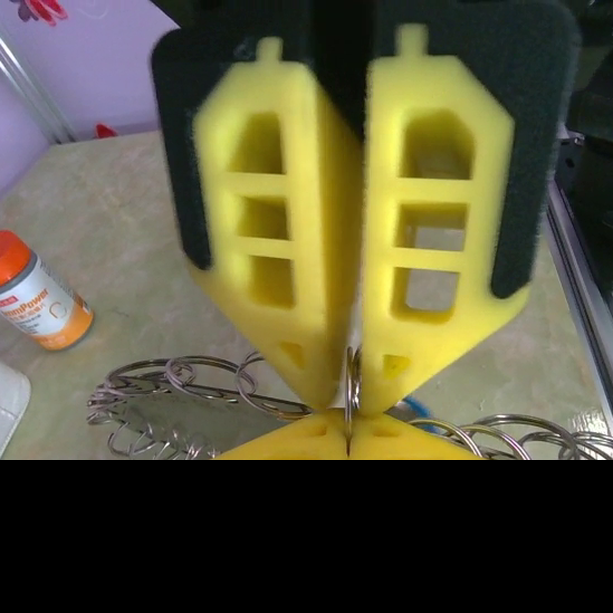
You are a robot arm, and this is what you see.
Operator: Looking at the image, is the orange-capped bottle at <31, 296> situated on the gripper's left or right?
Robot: left
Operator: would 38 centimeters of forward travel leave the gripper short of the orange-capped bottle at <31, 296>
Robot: No
